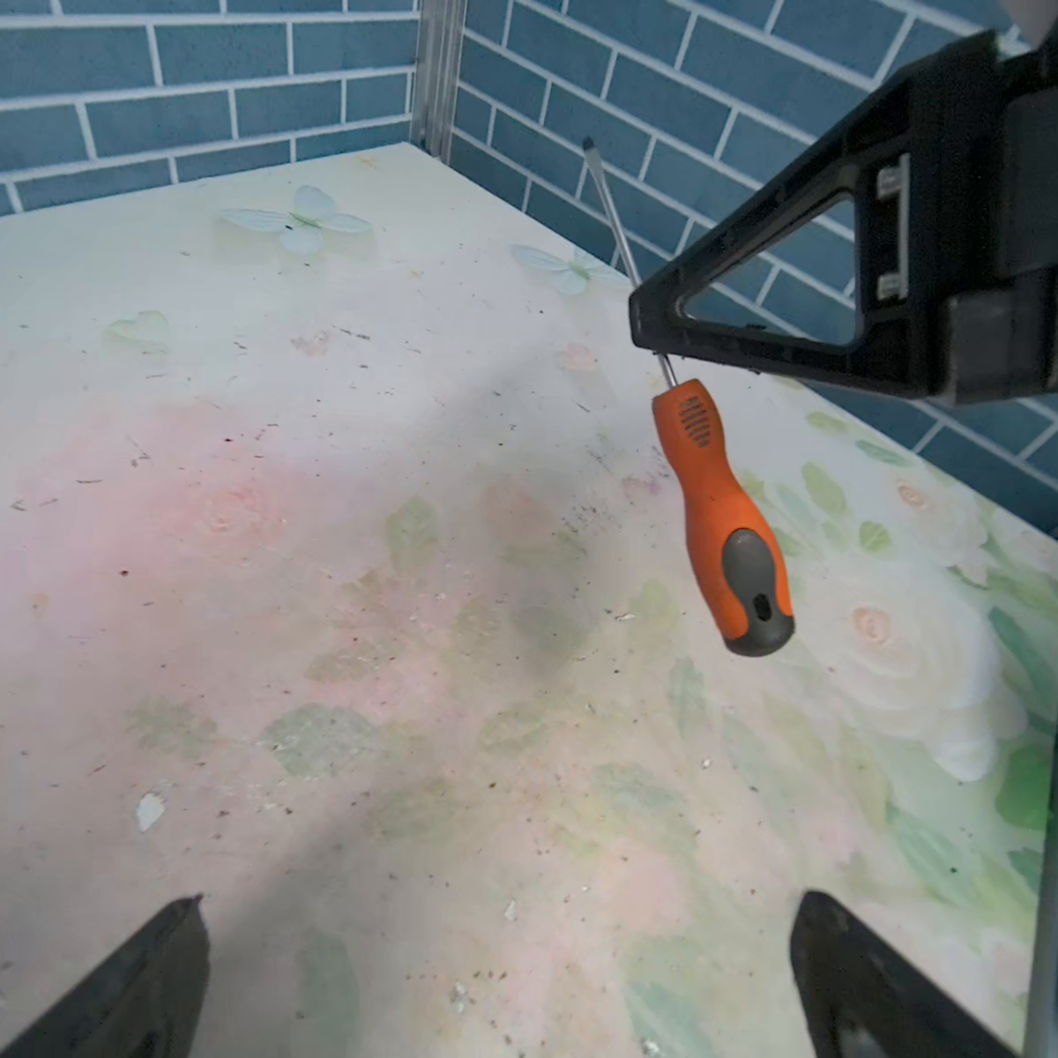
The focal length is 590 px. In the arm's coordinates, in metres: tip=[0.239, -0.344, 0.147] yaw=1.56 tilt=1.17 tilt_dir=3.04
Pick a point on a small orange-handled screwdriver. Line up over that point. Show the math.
Small orange-handled screwdriver: pixel (736, 556)
Where the gripper would land: (405, 1006)
Error right in the picture ≈ 0.080 m
Error up in the picture ≈ 0.095 m
Picture right, in the arm's axes = (cos(yaw), sin(yaw)) = (cos(1.56), sin(1.56)) = (0.011, 1.000)
Picture up, in the arm's axes = (-sin(yaw), cos(yaw)) = (-1.000, 0.011)
Move = error right × picture right + error up × picture up = 0.080 × (0.011, 1.000) + 0.095 × (-1.000, 0.011) = (-0.094, 0.081) m
New position = tip + move = (0.239, -0.344) + (-0.094, 0.081) = (0.145, -0.263) m
Distance to move = √((-0.094)² + 0.081²) = 0.124 m
Lined up to begin with (within 0.02 m)? 0.124 ≥ 0.02, so no
